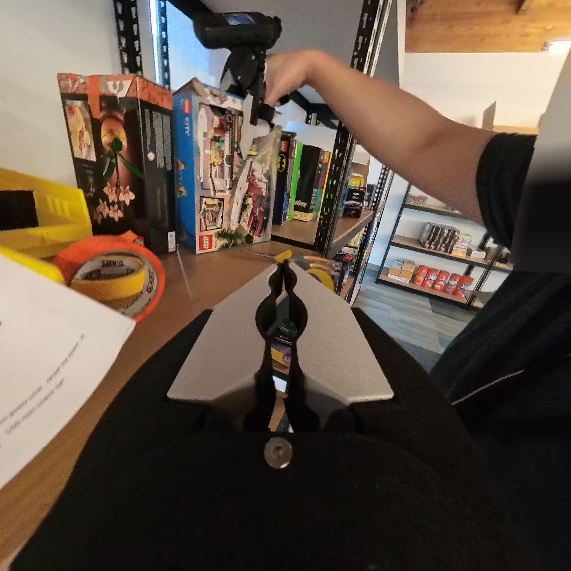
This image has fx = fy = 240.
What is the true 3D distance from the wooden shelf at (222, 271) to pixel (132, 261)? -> About 13.6 cm.
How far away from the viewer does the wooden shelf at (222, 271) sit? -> About 42.6 cm.
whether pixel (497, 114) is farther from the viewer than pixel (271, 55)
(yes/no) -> Yes.
